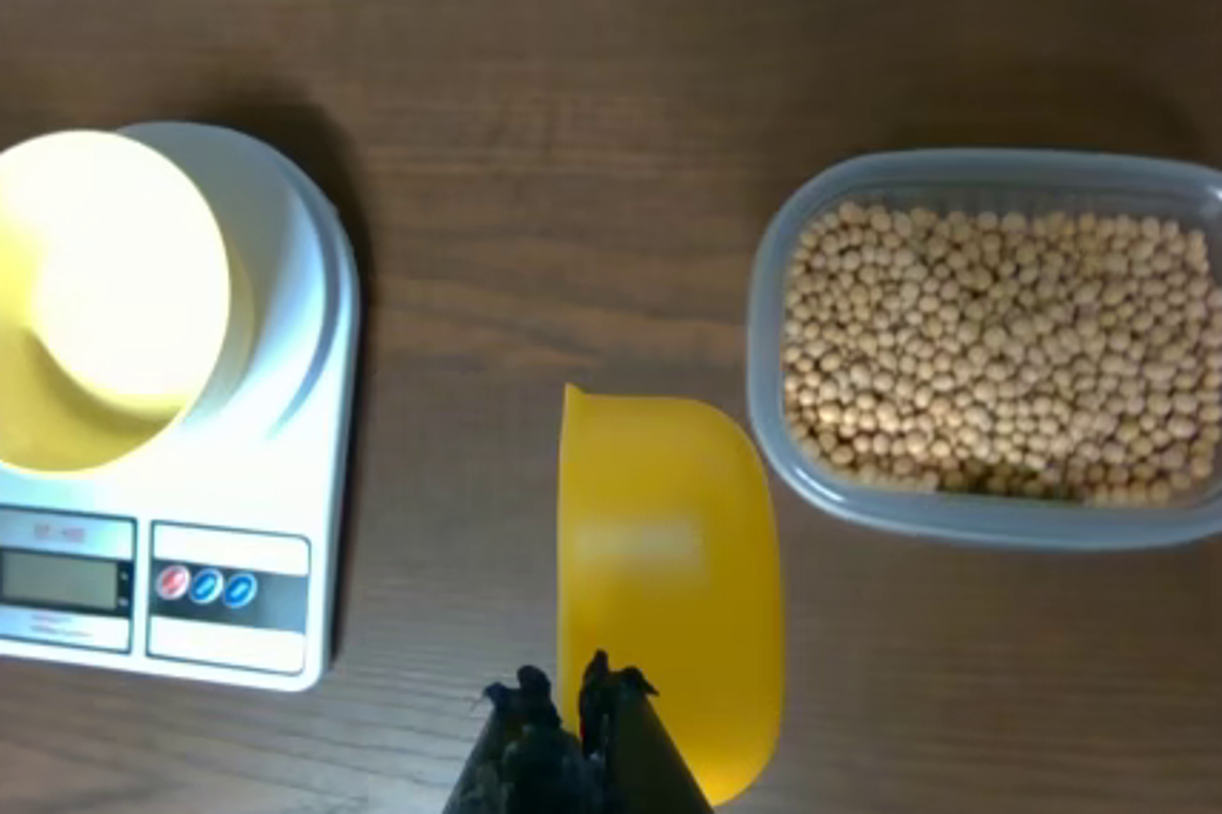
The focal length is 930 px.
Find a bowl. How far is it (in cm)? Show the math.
Pixel: (1037, 184)
Opposite edges: (1030, 152), (1030, 546)
Size in pixels = 546 − 152 = 394 px
Actual size ≈ 12.1 cm
Depth = focal length × actual size / size in pixels = 930 × 12.1 / 394 = 28.6 cm
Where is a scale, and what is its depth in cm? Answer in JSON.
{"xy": [155, 566], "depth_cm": 36.8}
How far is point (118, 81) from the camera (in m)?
0.411
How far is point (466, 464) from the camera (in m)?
0.375
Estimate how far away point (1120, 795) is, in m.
0.332
